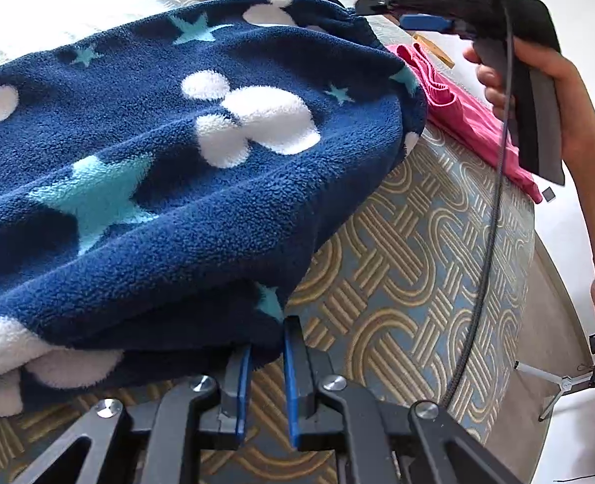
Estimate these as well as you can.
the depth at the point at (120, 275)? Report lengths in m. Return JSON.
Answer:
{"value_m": 0.074}
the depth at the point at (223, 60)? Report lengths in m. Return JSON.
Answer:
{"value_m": 0.163}
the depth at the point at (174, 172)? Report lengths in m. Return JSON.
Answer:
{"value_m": 0.116}
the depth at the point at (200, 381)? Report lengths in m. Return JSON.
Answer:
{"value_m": 0.077}
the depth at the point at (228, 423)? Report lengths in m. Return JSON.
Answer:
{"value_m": 0.066}
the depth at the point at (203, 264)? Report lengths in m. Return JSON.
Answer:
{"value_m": 0.084}
